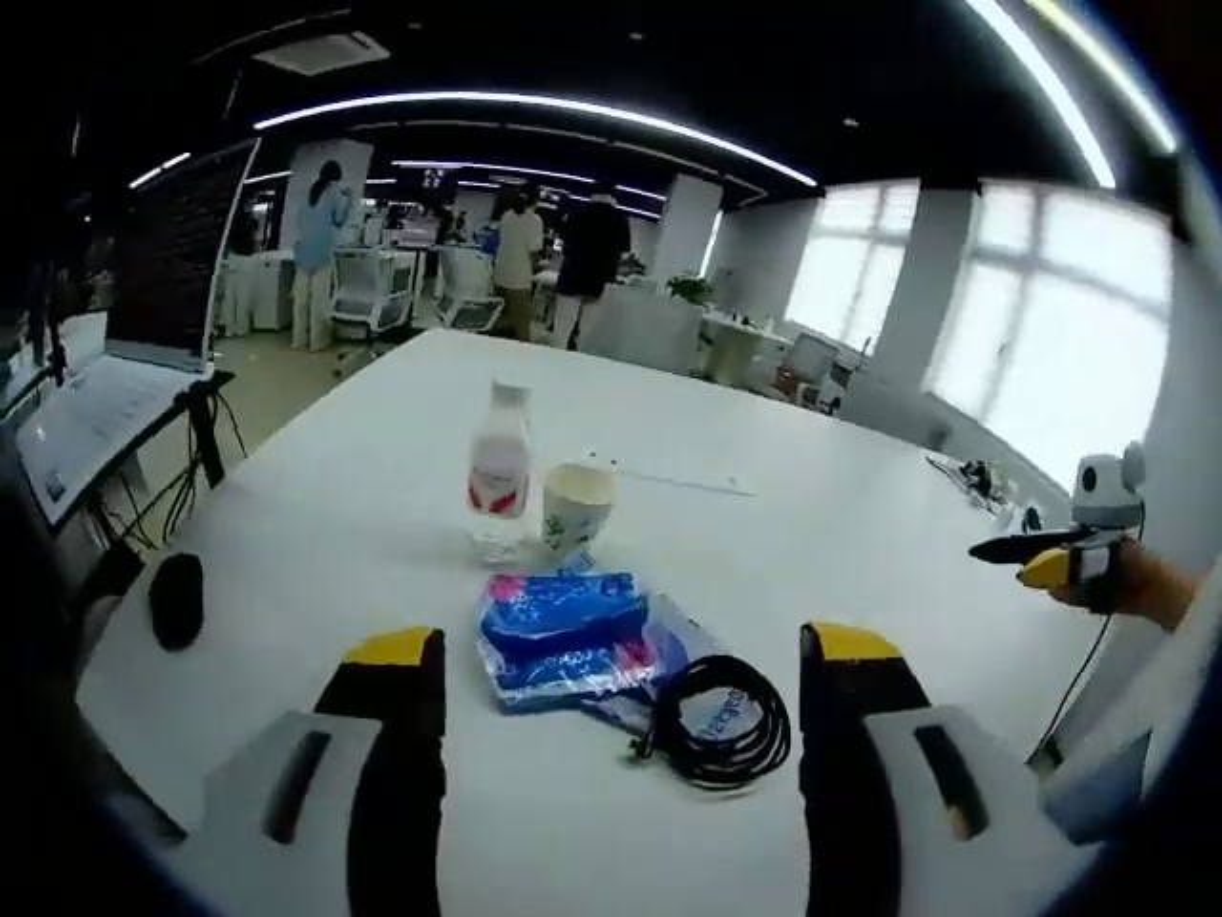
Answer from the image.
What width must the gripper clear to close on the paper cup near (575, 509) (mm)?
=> ~62 millimeters
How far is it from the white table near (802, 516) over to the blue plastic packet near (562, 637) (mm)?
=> ~464 millimeters
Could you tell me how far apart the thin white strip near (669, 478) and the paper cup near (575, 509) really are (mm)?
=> ~266 millimeters
